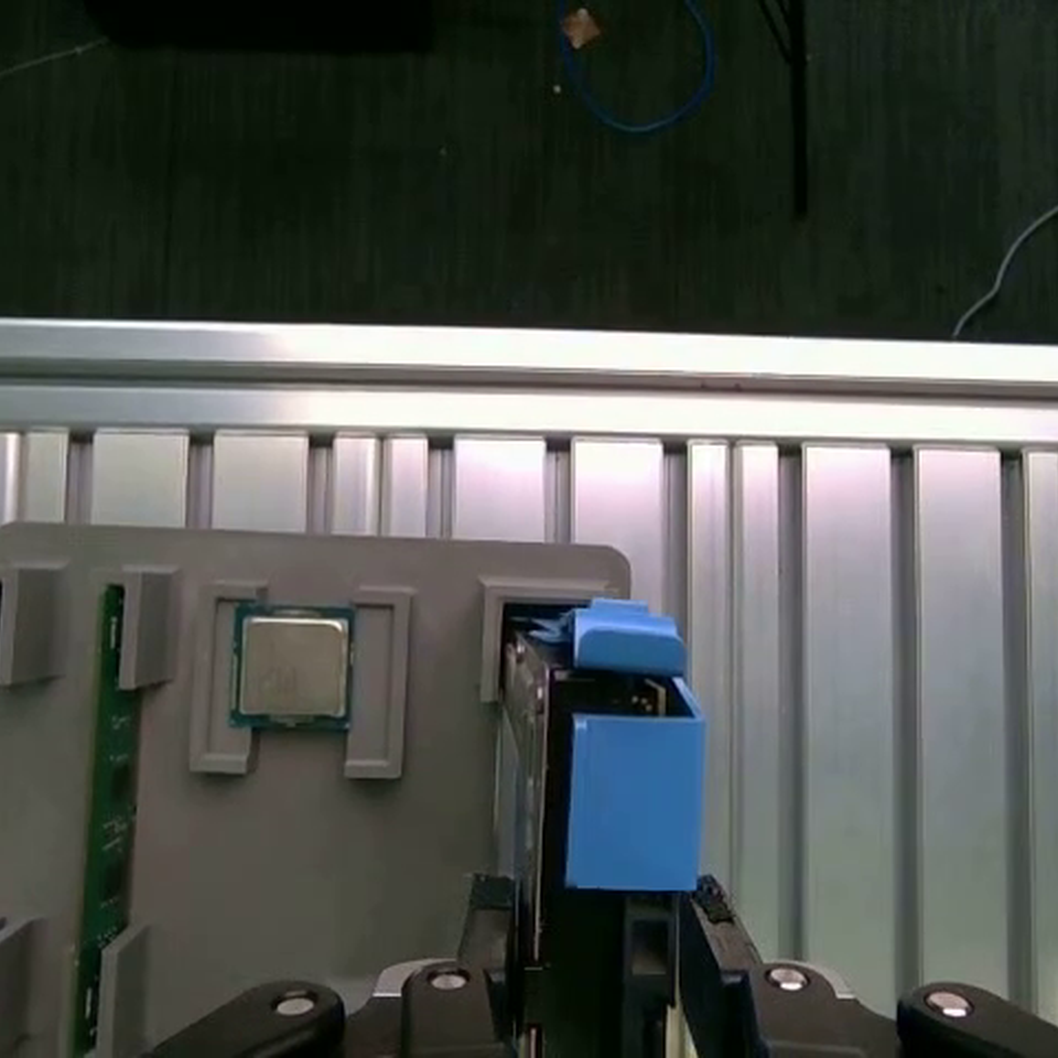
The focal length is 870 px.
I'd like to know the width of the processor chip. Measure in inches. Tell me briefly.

1.3 inches, roughly.

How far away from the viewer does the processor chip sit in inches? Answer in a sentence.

It's roughly 10.4 inches from the lens.

